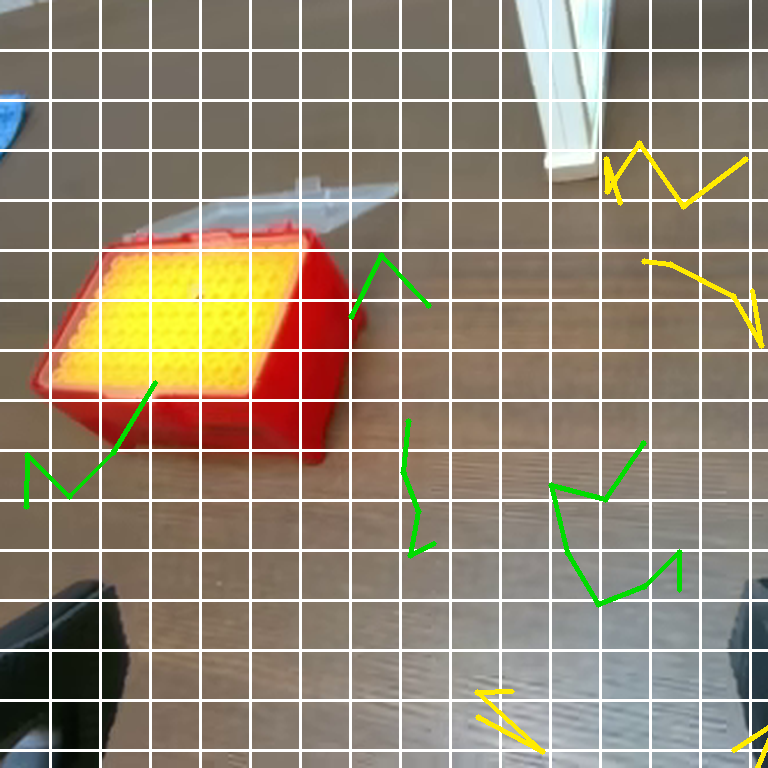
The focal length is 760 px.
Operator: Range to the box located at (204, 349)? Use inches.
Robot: Approximately 12.3 in.
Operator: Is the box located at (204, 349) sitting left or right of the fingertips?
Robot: Left.
